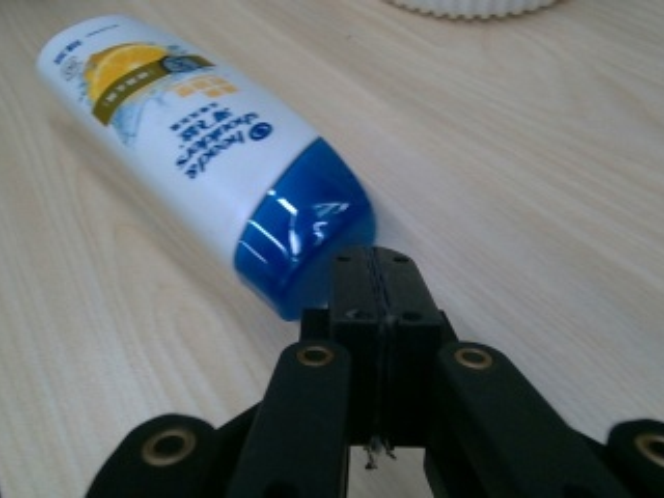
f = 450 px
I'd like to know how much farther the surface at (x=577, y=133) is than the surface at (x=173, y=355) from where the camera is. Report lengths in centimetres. Approximately 2.5 cm.
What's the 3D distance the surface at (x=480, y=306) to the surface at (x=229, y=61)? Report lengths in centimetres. Approximately 17.0 cm.
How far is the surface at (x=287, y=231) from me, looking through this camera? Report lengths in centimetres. Approximately 12.9 cm.
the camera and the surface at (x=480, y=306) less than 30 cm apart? Yes.
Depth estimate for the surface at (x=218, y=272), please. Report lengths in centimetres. Approximately 16.1 cm.
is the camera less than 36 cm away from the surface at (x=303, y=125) Yes.
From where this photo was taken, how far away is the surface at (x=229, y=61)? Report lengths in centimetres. Approximately 22.4 cm.
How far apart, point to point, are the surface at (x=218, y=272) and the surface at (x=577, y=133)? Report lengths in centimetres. Approximately 14.3 cm.
